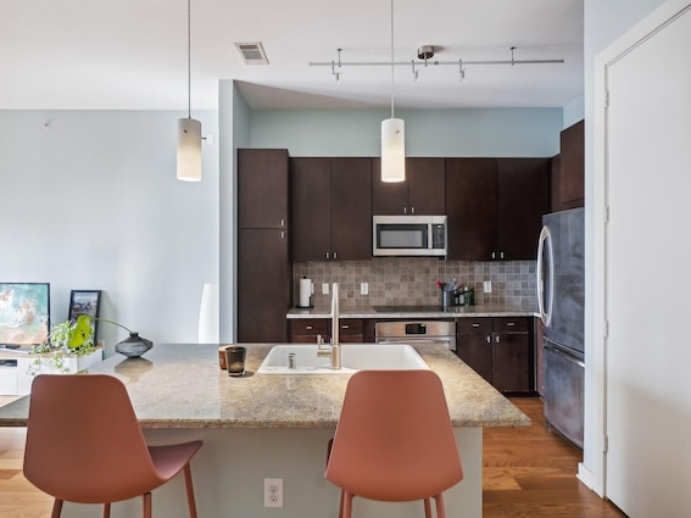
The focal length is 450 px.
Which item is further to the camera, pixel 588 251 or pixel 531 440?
pixel 531 440

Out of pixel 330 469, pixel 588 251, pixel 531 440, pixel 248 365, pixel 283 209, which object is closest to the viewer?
pixel 330 469

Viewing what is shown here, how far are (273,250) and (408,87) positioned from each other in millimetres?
1851

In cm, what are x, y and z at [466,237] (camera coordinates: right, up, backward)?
(116, 21, -436)

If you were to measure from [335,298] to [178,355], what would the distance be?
92 centimetres

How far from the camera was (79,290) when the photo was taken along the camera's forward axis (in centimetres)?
452

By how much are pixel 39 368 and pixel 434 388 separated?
4.17 meters

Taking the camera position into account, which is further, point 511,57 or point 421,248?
point 421,248

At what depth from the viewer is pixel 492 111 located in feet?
15.2

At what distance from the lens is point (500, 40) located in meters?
3.15

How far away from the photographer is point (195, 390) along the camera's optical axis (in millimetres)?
1690

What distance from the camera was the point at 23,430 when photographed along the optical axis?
347cm

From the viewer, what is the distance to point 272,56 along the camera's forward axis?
334cm

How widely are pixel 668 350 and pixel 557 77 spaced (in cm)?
268

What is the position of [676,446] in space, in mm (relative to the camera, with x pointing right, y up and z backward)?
(1398, -792, -1925)

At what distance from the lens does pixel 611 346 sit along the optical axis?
2.39m

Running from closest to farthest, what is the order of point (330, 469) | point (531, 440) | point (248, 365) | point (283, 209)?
1. point (330, 469)
2. point (248, 365)
3. point (531, 440)
4. point (283, 209)

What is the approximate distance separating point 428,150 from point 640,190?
2617 millimetres

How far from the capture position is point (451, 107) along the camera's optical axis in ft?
15.0

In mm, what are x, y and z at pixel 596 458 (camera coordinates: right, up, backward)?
(1373, -1094, -2488)

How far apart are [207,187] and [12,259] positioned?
2.12m

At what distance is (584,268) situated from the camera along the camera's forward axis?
2783 mm

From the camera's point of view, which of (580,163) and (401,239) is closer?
(580,163)
